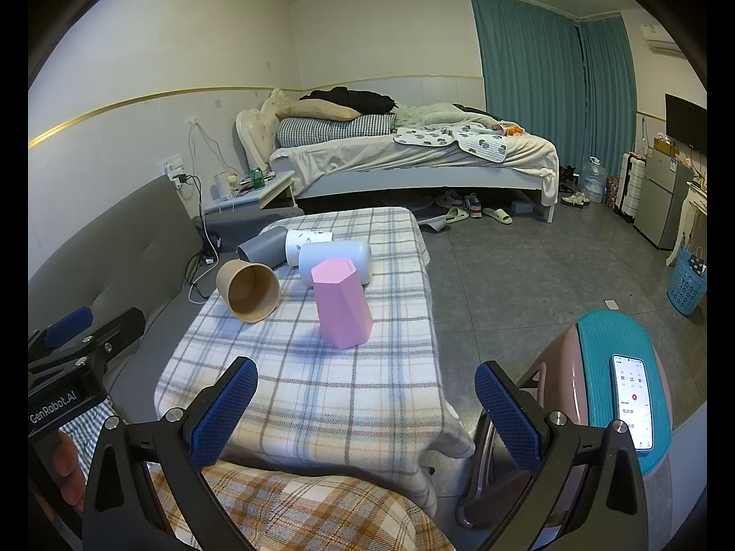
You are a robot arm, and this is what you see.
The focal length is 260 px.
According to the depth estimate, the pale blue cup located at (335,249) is 38.0 cm from the camera.
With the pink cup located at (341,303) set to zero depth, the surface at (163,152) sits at 55.8 cm.
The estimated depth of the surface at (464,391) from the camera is 75.4 cm.
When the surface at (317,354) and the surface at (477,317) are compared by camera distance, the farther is the surface at (477,317).
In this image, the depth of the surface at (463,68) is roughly 202.9 cm.
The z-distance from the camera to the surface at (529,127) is 230.7 cm.
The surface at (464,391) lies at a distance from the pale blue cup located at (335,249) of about 65.1 cm.
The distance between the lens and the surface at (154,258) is 75.1 cm.
